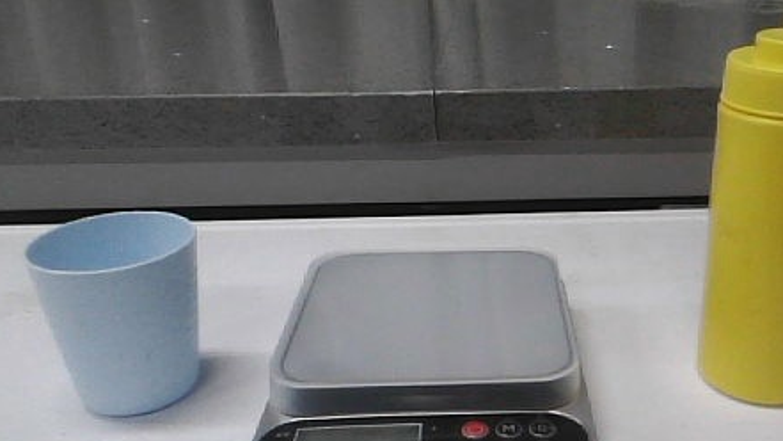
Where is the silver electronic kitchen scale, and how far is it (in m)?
(370, 415), 0.385 m
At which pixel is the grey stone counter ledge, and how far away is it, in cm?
(309, 64), 124.3 cm
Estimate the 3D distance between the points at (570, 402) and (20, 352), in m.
0.314
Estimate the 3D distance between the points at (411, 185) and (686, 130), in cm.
21.1
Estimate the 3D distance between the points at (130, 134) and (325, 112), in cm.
14.3
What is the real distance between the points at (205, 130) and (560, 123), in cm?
25.7
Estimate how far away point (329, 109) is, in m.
0.628
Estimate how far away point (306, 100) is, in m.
0.626
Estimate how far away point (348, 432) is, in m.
0.380
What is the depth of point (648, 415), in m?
0.422
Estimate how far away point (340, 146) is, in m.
0.644
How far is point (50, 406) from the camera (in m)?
0.436
